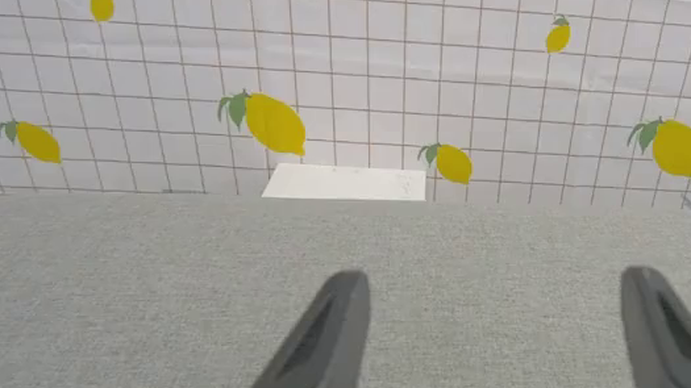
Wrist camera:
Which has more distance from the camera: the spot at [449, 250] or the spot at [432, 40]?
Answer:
The spot at [432, 40].
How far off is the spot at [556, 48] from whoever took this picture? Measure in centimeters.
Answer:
84.3 cm.
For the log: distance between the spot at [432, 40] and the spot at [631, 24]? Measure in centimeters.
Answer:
26.5 cm.
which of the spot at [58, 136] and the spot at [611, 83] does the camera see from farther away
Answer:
The spot at [58, 136].
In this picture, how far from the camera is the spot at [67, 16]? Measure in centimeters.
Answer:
90.9 cm.
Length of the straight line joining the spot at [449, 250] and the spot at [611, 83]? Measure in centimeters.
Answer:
59.5 cm.
